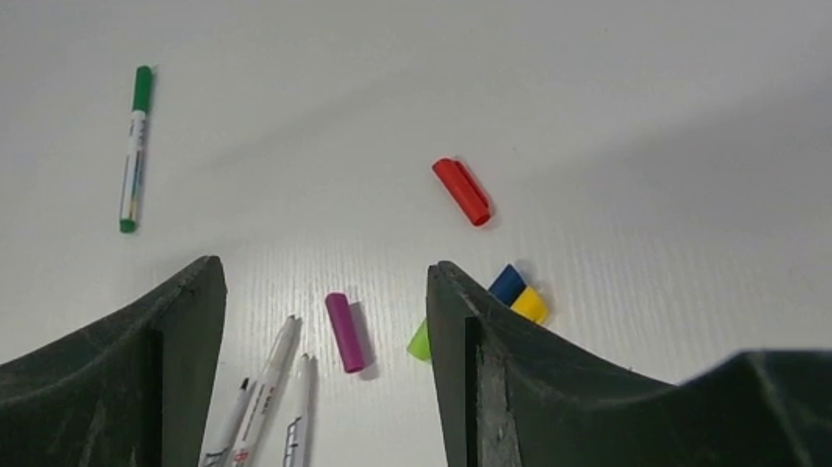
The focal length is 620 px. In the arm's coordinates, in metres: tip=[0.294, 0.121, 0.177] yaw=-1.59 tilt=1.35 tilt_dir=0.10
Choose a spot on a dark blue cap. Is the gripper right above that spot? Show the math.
Dark blue cap: at (506, 283)
Where the gripper would land: (515, 372)
Error right in the image ≈ 0.003 m
Error up in the image ≈ 0.040 m
Image right, in the arm's axes = (cos(yaw), sin(yaw)) = (cos(-1.59), sin(-1.59)) = (-0.019, -1.000)
Image up, in the arm's axes = (-sin(yaw), cos(yaw)) = (1.000, -0.019)
Move = error right · image right + error up · image up = 0.003 · (-0.019, -1.000) + 0.040 · (1.000, -0.019) = (0.040, -0.004) m
New position = tip + move = (0.294, 0.121) + (0.040, -0.004) = (0.334, 0.117) m
Length of the move = √(0.040² + (-0.004)²) = 0.040 m
Lined up (within 0.02 m)? 0.040 ≥ 0.02, so no
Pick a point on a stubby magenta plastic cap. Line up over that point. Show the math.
Stubby magenta plastic cap: at (345, 331)
Where the gripper would land: (515, 372)
Error right in the image ≈ -0.082 m
Error up in the image ≈ 0.025 m
Image right, in the arm's axes = (cos(yaw), sin(yaw)) = (cos(-1.59), sin(-1.59)) = (-0.019, -1.000)
Image up, in the arm's axes = (-sin(yaw), cos(yaw)) = (1.000, -0.019)
Move = error right · image right + error up · image up = -0.082 · (-0.019, -1.000) + 0.025 · (1.000, -0.019) = (0.027, 0.082) m
New position = tip + move = (0.294, 0.121) + (0.027, 0.082) = (0.321, 0.203) m
Length of the move = √(0.027² + 0.082²) = 0.086 m
Already lined up (within 0.02 m)? 0.086 ≥ 0.02, so no
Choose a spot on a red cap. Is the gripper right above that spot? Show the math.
Red cap: at (462, 191)
Where the gripper would land: (515, 372)
Error right in the image ≈ -0.014 m
Error up in the image ≈ 0.093 m
Image right, in the arm's axes = (cos(yaw), sin(yaw)) = (cos(-1.59), sin(-1.59)) = (-0.019, -1.000)
Image up, in the arm's axes = (-sin(yaw), cos(yaw)) = (1.000, -0.019)
Move = error right · image right + error up · image up = -0.014 · (-0.019, -1.000) + 0.093 · (1.000, -0.019) = (0.093, 0.012) m
New position = tip + move = (0.294, 0.121) + (0.093, 0.012) = (0.387, 0.133) m
Length of the move = √(0.093² + 0.012²) = 0.094 m
Lined up (within 0.02 m)? 0.094 ≥ 0.02, so no
